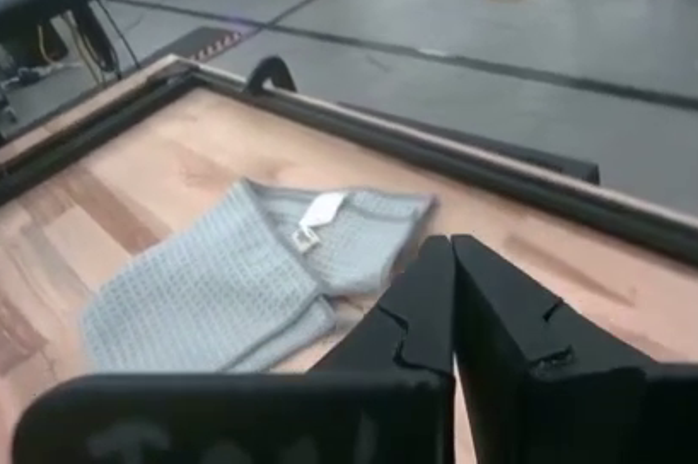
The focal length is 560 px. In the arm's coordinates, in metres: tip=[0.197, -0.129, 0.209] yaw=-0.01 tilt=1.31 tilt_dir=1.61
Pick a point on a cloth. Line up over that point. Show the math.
Cloth: pixel (214, 307)
Going straight down, the gripper lands: below the picture
Offset right in the picture ≈ -0.198 m
Offset up in the picture ≈ 0.204 m
Picture right, in the arm's axes = (cos(yaw), sin(yaw)) = (cos(-0.01), sin(-0.01)) = (1.000, -0.010)
Picture up, in the arm's axes = (-sin(yaw), cos(yaw)) = (0.010, 1.000)
Move = offset right × picture right + offset up × picture up = -0.198 × (1.000, -0.010) + 0.204 × (0.010, 1.000) = (-0.196, 0.206) m
Target = tip + move = (0.197, -0.129) + (-0.196, 0.206) = (0.001, 0.077) m
Distance to move = √((-0.196)² + 0.206²) = 0.284 m
Lined up to begin with (within 0.02 m)? 0.284 ≥ 0.02, so no
